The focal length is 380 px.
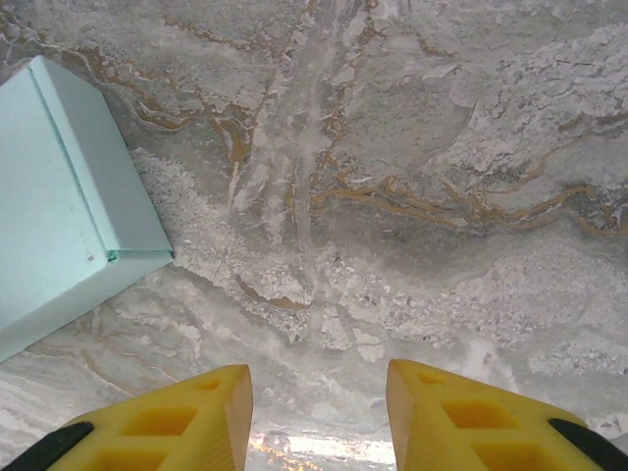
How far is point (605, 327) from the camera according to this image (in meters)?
0.15

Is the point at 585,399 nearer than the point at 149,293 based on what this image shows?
Yes

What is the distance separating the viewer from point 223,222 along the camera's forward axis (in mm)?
194

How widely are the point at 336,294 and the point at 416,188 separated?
0.198 ft

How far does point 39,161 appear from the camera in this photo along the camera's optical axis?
0.17 meters

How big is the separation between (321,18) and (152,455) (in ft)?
0.62

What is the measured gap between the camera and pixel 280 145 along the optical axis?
7.35 inches

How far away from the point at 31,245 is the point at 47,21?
145mm

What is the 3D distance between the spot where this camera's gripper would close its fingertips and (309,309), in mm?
89

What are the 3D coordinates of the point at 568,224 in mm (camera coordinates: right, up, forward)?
(104, 5, 155)

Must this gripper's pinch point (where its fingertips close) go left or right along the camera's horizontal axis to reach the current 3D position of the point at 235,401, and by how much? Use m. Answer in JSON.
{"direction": "left", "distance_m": 0.018}

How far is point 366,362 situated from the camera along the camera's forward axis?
175 mm

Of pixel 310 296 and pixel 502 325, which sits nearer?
pixel 502 325

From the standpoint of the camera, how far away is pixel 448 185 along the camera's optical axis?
0.17 m

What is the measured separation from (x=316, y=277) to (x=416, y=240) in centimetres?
4.9

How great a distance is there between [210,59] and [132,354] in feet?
0.53

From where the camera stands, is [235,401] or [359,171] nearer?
[235,401]

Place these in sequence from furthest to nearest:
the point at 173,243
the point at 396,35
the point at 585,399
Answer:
the point at 173,243 > the point at 396,35 > the point at 585,399

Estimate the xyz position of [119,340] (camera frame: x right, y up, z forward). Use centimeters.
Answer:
(-10.7, -5.7, 20.8)

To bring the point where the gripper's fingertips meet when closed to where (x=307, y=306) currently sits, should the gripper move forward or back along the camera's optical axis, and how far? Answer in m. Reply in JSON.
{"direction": "forward", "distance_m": 0.089}

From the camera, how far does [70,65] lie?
0.22 metres

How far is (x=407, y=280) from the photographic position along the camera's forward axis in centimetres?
17.1

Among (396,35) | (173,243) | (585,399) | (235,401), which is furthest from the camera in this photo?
(173,243)

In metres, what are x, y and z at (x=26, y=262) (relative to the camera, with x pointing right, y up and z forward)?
(-0.131, -0.012, 0.171)

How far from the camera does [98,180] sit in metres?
0.17

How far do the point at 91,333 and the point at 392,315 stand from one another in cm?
16.6

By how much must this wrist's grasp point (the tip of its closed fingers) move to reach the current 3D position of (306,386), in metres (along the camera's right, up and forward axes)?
(-0.005, -0.036, 0.088)
